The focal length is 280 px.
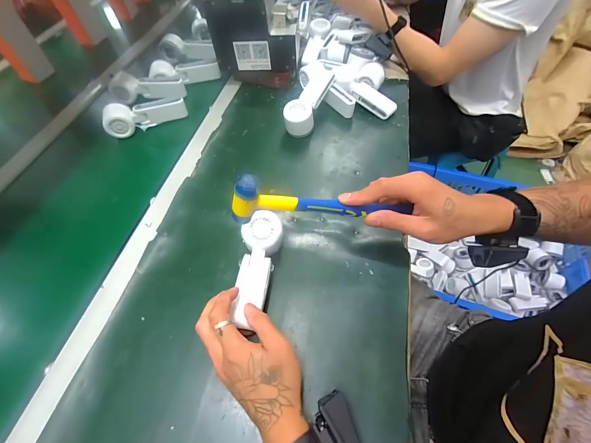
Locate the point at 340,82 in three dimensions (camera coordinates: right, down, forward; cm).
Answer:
(9.8, -30.2, 61.7)

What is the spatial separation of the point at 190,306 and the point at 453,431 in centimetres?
37.6

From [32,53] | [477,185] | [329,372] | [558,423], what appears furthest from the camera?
[477,185]

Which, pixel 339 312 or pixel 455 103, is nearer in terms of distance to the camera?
pixel 339 312

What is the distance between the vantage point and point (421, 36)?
0.675 metres

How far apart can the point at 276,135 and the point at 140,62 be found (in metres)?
0.703

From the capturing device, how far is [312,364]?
0.357 metres

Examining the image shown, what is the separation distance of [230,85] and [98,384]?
64.7 centimetres

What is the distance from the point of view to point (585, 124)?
1.376 meters

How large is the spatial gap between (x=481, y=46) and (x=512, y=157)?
107.4cm

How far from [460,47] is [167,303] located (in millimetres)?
801

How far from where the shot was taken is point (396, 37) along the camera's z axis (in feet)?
2.194

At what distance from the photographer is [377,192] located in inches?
12.14

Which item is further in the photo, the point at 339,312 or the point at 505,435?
the point at 339,312

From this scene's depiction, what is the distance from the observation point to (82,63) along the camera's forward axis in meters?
0.969

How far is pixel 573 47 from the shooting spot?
1.514 metres

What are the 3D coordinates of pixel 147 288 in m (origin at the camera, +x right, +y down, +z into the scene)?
(-0.214, 0.096, 0.409)

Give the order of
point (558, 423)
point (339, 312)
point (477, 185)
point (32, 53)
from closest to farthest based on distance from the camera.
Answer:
point (558, 423) → point (339, 312) → point (32, 53) → point (477, 185)

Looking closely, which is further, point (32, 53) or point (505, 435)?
point (32, 53)

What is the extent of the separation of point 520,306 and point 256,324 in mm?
886

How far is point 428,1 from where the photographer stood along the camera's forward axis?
35.94 inches

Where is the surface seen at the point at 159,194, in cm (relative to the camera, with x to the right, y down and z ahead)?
(-24.8, -5.0, 51.7)

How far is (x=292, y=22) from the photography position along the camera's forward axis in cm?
61.0
